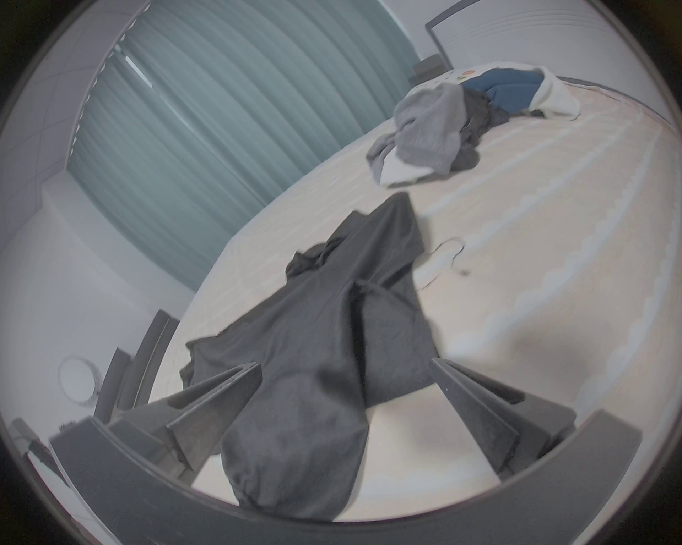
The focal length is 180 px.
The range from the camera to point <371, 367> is 124 mm.
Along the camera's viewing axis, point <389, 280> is 164 mm out.
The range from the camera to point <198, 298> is 751 mm.
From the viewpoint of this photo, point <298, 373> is 151 mm away.
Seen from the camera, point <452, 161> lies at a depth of 207 mm.
